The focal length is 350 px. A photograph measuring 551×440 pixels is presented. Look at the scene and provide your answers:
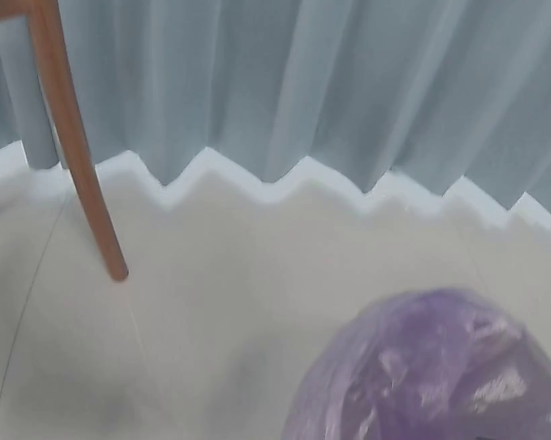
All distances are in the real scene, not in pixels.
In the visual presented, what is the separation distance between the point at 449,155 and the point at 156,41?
0.567m

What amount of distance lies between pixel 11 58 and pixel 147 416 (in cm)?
54.5

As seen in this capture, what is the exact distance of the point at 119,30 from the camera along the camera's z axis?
50.0 cm

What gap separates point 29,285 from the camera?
46.3 centimetres

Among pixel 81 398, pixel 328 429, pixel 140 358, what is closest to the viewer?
pixel 328 429

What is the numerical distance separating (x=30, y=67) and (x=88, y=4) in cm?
12.9

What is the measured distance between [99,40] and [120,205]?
277 millimetres

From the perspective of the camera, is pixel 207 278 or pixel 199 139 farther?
pixel 199 139

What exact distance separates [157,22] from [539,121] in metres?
0.737

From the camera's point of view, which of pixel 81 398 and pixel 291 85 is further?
pixel 291 85

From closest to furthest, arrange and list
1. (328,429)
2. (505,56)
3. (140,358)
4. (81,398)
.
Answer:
(328,429), (81,398), (140,358), (505,56)

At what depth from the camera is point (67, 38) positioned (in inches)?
17.90

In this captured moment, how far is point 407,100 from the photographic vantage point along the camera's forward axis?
543 mm

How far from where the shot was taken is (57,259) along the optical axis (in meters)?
0.504

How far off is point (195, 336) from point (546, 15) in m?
0.736

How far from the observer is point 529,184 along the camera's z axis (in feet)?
2.276

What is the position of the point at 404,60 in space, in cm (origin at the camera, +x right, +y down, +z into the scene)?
(20.1, -26.0, 52.0)

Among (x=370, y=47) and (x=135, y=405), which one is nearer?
(x=135, y=405)

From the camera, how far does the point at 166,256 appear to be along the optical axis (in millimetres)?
544

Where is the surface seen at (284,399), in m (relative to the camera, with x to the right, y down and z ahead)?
(0.010, 0.231, 0.413)

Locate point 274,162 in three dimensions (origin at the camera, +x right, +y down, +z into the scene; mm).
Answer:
(-2, -105, 640)

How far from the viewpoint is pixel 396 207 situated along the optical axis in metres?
0.728

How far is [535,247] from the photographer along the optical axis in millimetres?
736
